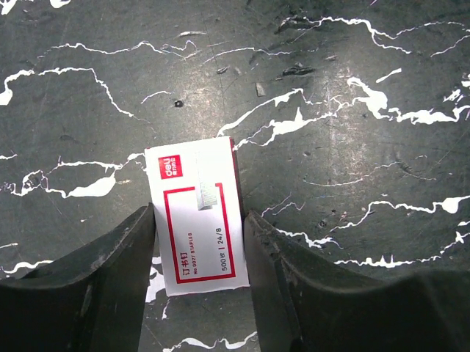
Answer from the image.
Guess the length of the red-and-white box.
Probably 6.7 cm.
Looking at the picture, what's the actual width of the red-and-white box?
Around 3.8 cm, I'd say.
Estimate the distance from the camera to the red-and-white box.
Around 14.0 cm.
